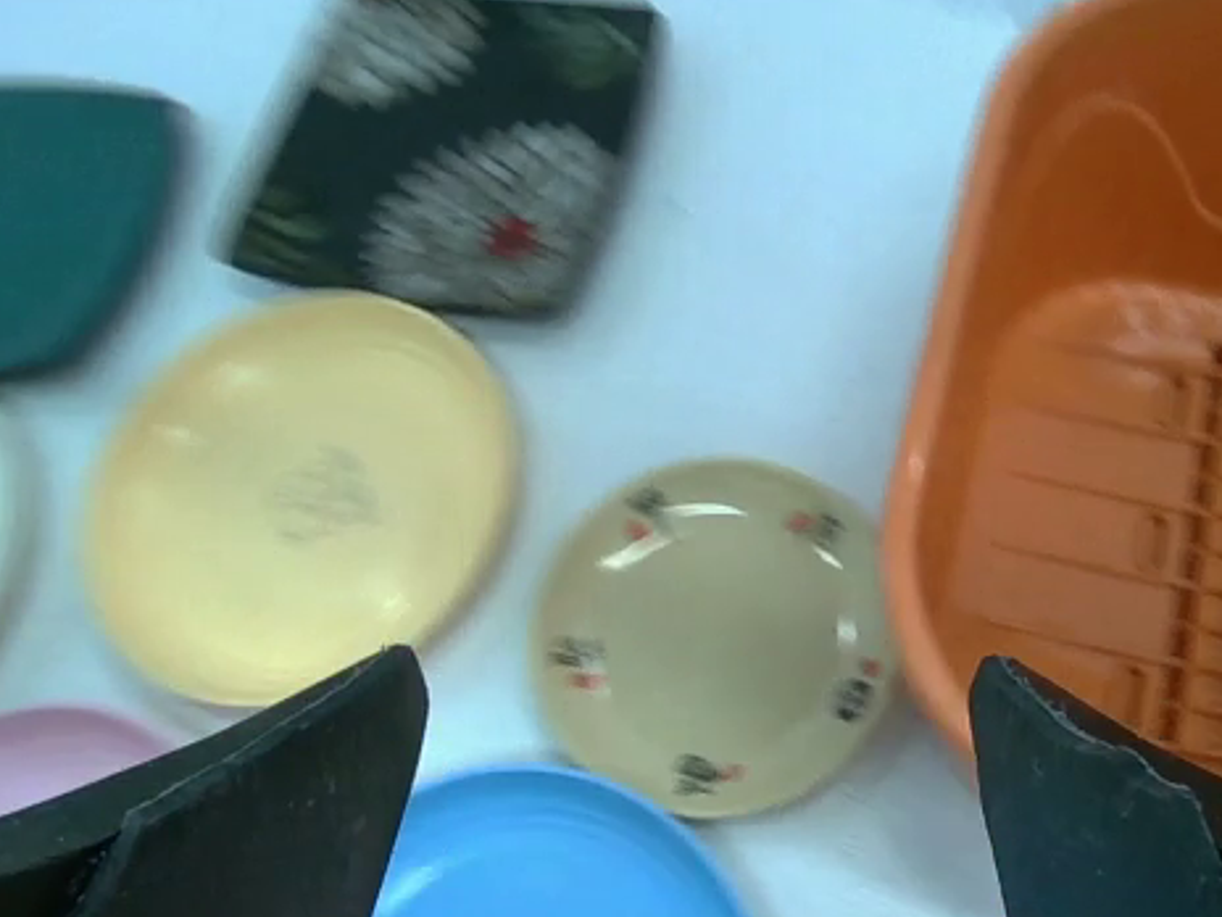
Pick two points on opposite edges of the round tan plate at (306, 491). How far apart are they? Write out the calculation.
True span ≈ 20.2 cm
Opposite edges: (89, 577), (508, 405)
Span in pixels = √((508 - 89)² + (577 - 405)²) = 453 px
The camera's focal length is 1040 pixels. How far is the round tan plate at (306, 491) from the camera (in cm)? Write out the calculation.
Distance = focal length · true span / span in pixels = 1040 · 20.2 / 453 = 46.4 cm
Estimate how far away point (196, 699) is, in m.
0.436
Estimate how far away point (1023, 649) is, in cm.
40.2
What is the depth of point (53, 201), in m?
0.551
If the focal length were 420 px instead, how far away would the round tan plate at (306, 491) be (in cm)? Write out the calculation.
Distance = focal length · true span / span in pixels = 420 · 20.2 / 453 = 18.7 cm
